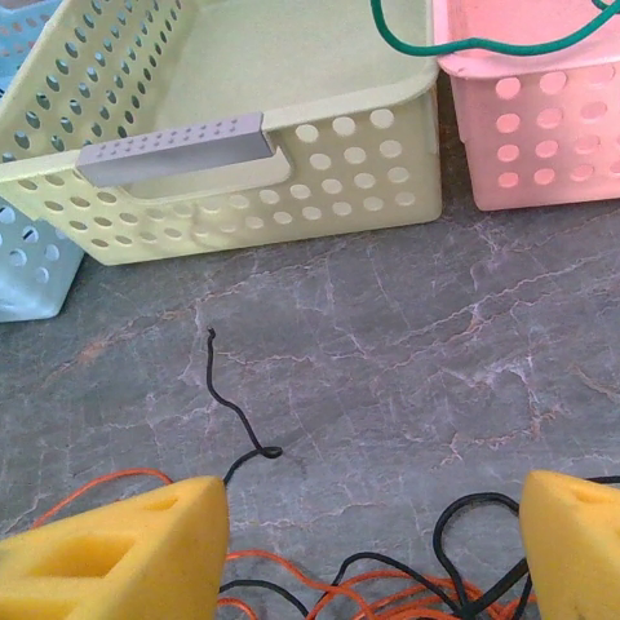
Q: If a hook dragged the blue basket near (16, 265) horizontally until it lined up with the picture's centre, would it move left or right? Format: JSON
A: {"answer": "right"}
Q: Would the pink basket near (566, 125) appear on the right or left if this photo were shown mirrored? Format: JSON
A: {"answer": "left"}
